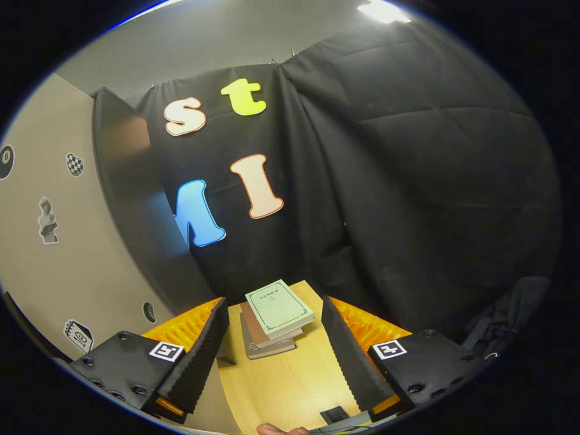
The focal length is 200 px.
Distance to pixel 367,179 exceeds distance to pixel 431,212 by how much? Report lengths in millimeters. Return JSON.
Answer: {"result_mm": 158}
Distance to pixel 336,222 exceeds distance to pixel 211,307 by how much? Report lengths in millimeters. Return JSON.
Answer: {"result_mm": 761}
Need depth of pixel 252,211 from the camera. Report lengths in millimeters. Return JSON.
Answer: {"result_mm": 849}
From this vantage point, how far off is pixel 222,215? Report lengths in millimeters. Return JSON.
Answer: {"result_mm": 801}
